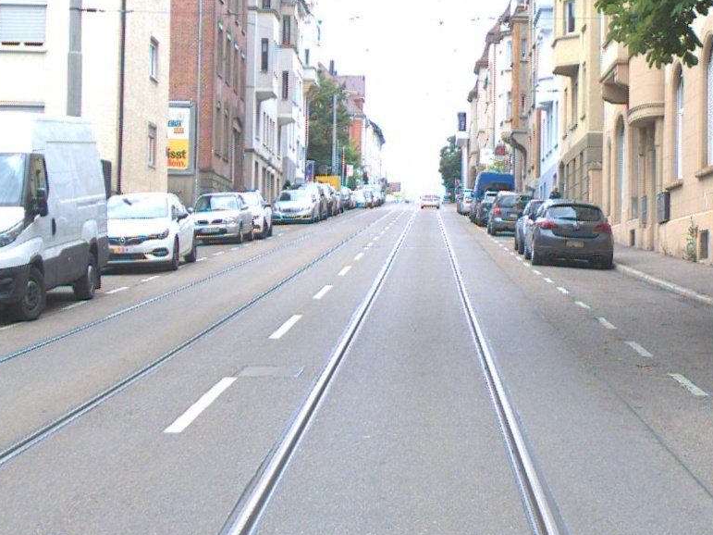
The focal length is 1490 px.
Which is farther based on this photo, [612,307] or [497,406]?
[612,307]

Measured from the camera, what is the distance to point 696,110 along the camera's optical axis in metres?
32.6

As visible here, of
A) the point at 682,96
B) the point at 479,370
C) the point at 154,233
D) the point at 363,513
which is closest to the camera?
the point at 363,513

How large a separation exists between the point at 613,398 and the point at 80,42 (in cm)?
2855

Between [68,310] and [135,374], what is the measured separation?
24.0 ft

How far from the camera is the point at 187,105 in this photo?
6371 cm

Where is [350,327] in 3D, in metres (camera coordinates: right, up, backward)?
(-0.06, -0.66, -17.46)

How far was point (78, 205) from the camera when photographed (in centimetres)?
2129

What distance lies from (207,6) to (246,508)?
2278 inches

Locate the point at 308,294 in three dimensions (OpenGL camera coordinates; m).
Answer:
(-0.72, -0.40, -22.85)

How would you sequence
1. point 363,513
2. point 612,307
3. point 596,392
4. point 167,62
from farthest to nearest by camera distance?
point 167,62 > point 612,307 > point 596,392 > point 363,513

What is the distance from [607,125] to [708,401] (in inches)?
1483

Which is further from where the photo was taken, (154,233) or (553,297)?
(154,233)

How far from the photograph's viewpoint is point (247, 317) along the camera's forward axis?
60.8 ft

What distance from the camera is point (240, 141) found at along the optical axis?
243 feet

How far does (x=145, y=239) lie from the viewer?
93.8 ft

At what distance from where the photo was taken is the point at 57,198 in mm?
20086

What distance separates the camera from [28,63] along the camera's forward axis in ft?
146

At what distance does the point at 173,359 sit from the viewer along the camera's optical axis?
13955 mm

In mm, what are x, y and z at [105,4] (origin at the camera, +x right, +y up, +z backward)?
(-7358, 7383, -44250)

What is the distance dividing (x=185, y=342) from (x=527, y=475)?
778cm

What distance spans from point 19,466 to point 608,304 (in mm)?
13848

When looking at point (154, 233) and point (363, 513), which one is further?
point (154, 233)
